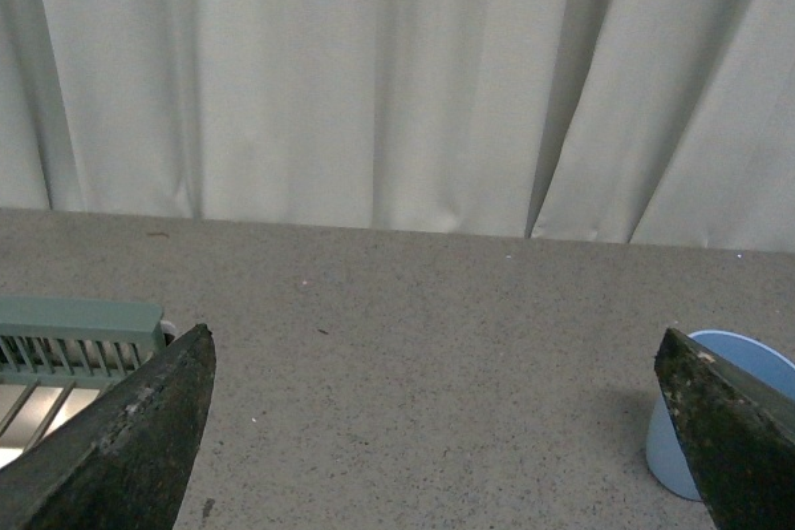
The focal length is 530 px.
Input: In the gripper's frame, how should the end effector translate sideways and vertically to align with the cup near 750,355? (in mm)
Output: 240 mm right, then 175 mm down
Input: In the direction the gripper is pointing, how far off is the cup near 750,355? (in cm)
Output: about 19.3 cm
